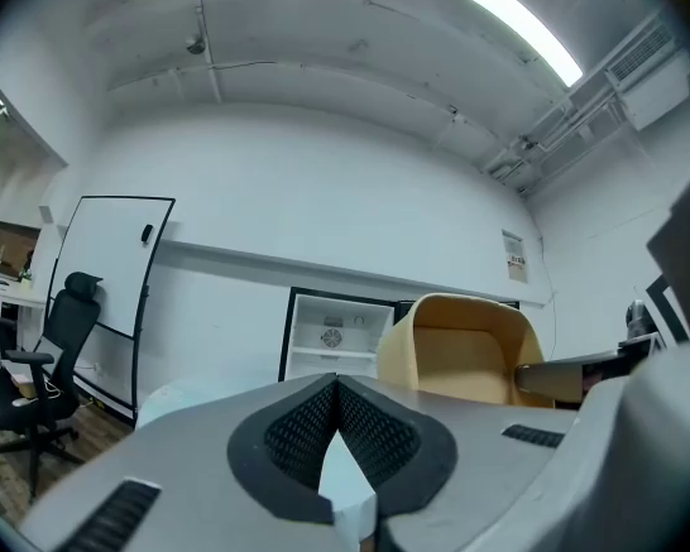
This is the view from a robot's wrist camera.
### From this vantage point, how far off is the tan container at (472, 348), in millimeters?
The distance between the lens and the tan container at (472, 348) is 152 millimeters.

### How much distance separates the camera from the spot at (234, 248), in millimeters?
The camera is separated from the spot at (234, 248) by 1075 millimeters.

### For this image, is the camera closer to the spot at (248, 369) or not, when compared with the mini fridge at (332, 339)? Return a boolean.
false

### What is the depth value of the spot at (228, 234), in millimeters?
In this image, the depth of the spot at (228, 234) is roughly 1081 millimeters.

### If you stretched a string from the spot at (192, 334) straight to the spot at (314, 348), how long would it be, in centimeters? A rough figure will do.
Going straight from the spot at (192, 334) to the spot at (314, 348) covers 90 centimeters.

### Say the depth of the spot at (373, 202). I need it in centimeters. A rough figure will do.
Along the camera's viewing axis, the spot at (373, 202) is 138 centimeters out.

